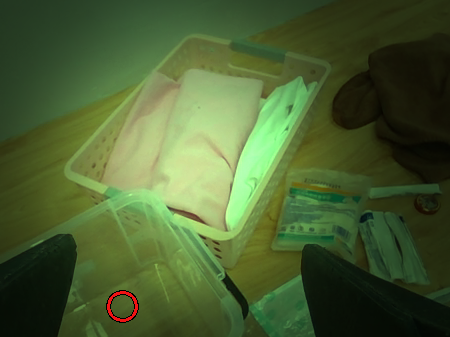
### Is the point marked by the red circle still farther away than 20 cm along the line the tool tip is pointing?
no

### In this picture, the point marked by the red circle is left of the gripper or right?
left

